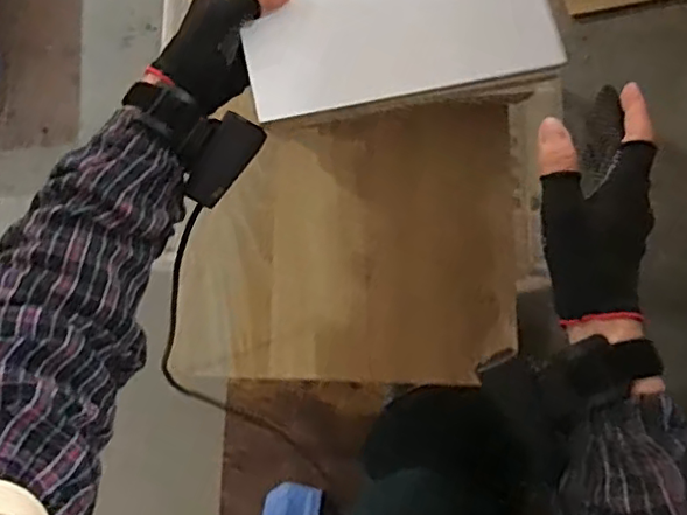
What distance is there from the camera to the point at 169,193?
0.463 meters

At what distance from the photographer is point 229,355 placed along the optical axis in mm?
616

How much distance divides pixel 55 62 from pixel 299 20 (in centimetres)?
110.2

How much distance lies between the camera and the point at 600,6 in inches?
49.74

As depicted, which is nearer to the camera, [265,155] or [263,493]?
[265,155]

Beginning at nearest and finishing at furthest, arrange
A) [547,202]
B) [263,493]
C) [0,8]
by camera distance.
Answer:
[547,202] → [263,493] → [0,8]

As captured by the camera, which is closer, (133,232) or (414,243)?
(133,232)

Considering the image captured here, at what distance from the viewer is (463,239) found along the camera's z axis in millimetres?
599

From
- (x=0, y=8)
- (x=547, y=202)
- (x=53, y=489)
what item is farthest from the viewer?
(x=0, y=8)

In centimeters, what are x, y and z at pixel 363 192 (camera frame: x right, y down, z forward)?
(1.8, -6.2, 61.2)

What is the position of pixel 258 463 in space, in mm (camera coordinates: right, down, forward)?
(-147, 343, 1208)

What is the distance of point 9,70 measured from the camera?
1.348 m

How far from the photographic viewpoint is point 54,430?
34.5cm

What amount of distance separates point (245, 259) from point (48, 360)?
0.842ft

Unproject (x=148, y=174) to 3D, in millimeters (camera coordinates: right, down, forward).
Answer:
(-130, -56, 438)

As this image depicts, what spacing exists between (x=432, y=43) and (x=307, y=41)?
3.78 inches

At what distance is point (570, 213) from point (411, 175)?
20.9 cm

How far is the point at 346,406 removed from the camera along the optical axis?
46.26 inches

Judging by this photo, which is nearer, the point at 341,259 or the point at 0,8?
the point at 341,259

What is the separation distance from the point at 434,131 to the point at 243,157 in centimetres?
19.5

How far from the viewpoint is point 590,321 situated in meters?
0.412

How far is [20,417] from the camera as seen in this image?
0.332 metres

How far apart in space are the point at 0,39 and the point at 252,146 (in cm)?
114.2
